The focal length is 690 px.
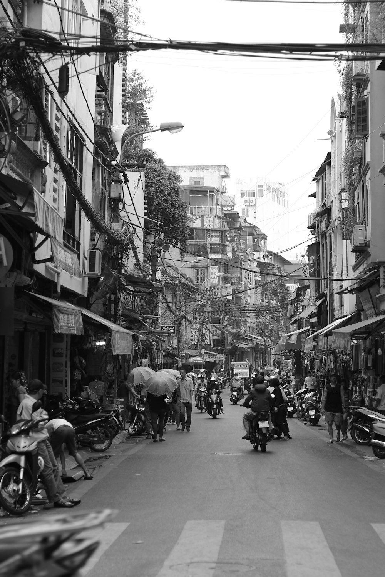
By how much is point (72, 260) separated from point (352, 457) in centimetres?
806

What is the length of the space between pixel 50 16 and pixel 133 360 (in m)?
16.3

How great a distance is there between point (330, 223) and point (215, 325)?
29.2 meters

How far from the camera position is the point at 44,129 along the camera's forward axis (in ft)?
40.5

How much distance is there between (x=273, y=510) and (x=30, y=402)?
372cm

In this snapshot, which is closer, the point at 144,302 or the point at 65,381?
the point at 65,381

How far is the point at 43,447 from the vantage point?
966 cm

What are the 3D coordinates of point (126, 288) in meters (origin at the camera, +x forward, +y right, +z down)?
(28.36, -2.74, -0.01)

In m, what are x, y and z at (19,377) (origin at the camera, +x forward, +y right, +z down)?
(14.55, -3.65, 1.89)

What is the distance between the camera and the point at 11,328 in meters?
11.2

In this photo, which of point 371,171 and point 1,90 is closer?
point 1,90

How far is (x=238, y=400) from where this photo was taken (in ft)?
147

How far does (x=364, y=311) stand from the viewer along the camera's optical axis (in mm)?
28266

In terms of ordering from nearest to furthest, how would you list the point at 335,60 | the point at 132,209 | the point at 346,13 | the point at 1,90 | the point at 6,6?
the point at 335,60, the point at 1,90, the point at 6,6, the point at 346,13, the point at 132,209

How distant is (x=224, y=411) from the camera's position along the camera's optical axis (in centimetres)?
3616

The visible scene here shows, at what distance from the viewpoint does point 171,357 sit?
4656 cm

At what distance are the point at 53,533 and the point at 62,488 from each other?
708cm

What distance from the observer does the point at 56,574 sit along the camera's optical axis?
118 inches

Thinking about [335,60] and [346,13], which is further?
[346,13]

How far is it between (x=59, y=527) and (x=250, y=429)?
46.0 ft

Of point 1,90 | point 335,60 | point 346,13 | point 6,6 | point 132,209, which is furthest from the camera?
point 132,209

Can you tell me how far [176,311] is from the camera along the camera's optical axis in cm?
5138

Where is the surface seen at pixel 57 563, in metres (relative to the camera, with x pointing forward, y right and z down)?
(3.05, -0.60, 1.22)
